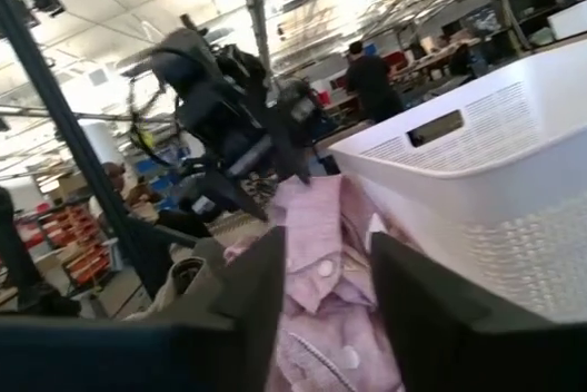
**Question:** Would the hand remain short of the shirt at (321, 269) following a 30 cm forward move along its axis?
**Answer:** No.

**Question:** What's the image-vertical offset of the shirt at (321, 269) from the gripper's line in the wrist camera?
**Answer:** Down: 10.3 cm.

